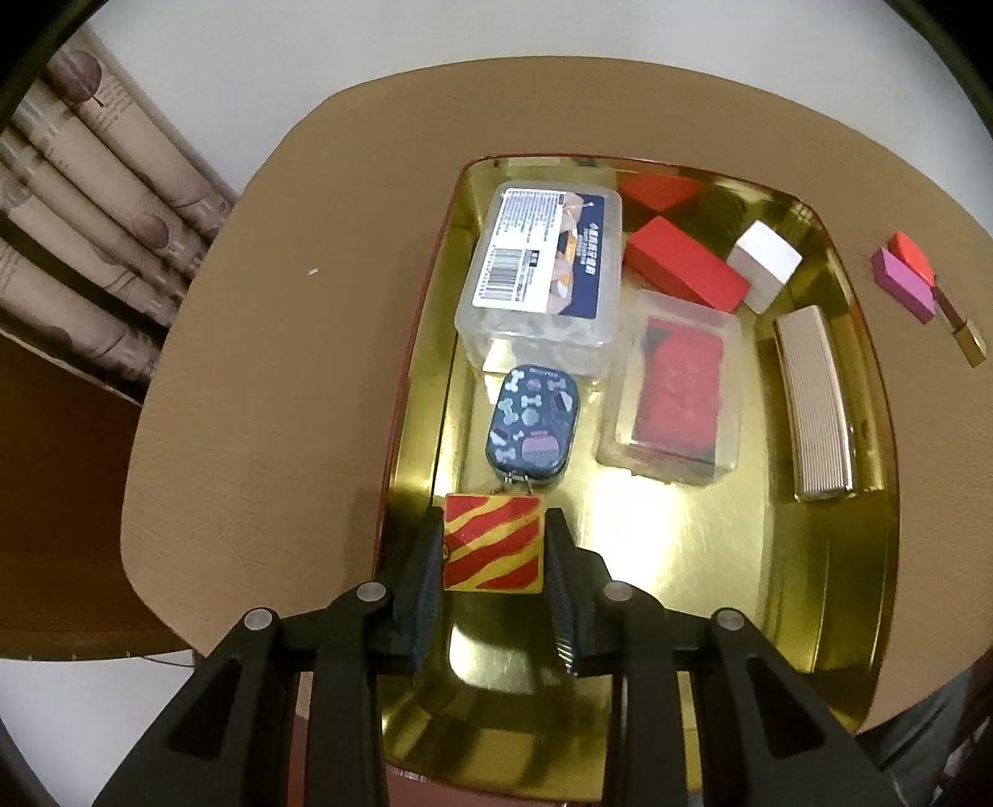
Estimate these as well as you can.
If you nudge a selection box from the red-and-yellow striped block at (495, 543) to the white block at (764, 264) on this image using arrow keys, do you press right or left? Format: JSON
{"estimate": "right"}
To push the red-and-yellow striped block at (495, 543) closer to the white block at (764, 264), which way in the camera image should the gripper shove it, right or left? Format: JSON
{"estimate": "right"}
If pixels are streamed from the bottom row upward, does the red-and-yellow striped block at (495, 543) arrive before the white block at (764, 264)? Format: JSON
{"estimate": "yes"}
